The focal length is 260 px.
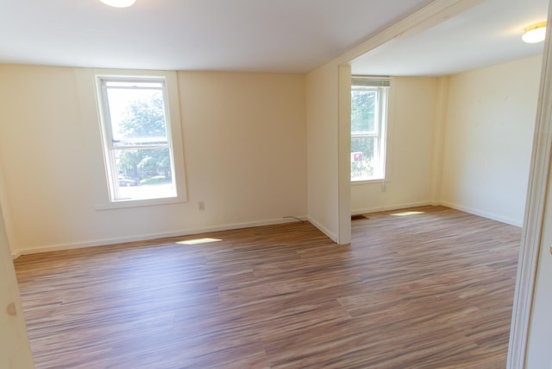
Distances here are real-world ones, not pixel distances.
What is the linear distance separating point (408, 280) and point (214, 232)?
2.54 metres

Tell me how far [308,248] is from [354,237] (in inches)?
28.6

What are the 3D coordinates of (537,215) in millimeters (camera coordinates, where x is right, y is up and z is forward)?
(1152, -137, 1144)

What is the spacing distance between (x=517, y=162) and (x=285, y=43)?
3.60m

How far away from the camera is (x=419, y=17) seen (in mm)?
1889

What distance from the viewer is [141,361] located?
1634 millimetres

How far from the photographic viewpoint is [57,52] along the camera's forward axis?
8.27 feet

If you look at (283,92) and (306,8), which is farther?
(283,92)

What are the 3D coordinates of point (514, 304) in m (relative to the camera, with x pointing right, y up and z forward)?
(1.16, -0.58, 1.26)

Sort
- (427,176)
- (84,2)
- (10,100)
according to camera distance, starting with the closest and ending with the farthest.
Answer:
(84,2), (10,100), (427,176)

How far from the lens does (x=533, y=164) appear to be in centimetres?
116

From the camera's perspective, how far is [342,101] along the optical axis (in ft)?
9.74

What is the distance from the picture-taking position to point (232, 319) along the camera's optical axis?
1990 millimetres

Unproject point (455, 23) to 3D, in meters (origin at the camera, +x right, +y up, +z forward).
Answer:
(1.44, 1.29, 2.09)

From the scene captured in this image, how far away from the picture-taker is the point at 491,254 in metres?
2.87

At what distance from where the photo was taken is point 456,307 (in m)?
2.04

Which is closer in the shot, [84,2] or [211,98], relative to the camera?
[84,2]

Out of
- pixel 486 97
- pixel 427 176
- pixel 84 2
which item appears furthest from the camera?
pixel 427 176

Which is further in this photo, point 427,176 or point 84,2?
point 427,176

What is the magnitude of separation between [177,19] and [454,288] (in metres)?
3.14

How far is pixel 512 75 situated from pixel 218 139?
412 cm

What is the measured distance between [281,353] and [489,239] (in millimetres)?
3099

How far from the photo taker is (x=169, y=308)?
2.14 metres
